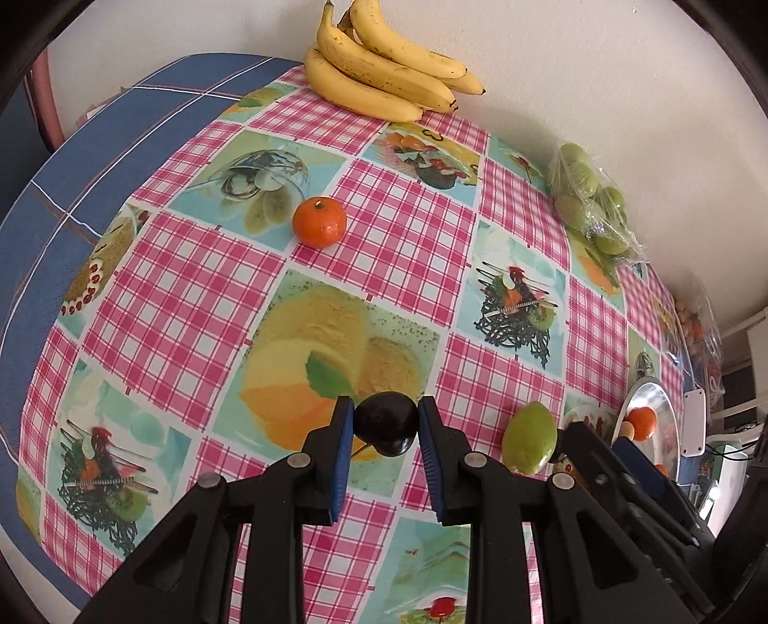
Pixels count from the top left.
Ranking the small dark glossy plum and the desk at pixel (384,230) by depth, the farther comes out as the desk.
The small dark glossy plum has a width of 1.1 inches.
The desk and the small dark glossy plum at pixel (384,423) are 6.1 inches apart.
